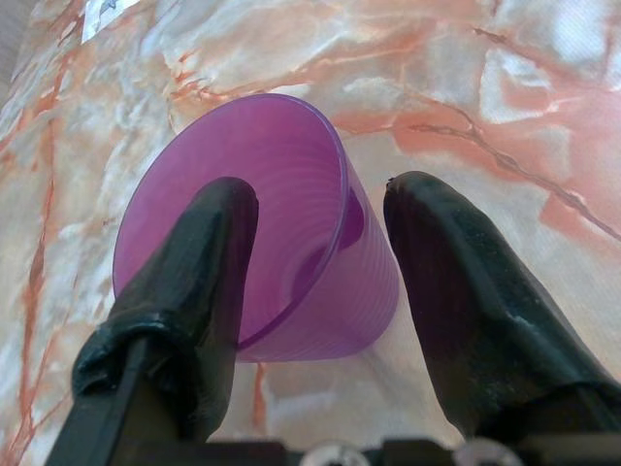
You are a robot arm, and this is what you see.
What distance is the point at (100, 289) from the camera at? Measure in centimetres. Digits only.
Answer:
26.8
Tell me the distance from the camera to the point at (17, 256). Measure in centimetres. Digits only.
Answer:
35.5
Between the point at (480, 115) and the point at (431, 16), which is further from where the shot was taken?
Answer:
point at (431, 16)
What's the length of the vector from the point at (100, 289) to the point at (17, 256)? Measure in centimetres. Digits only.
Answer:
15.0
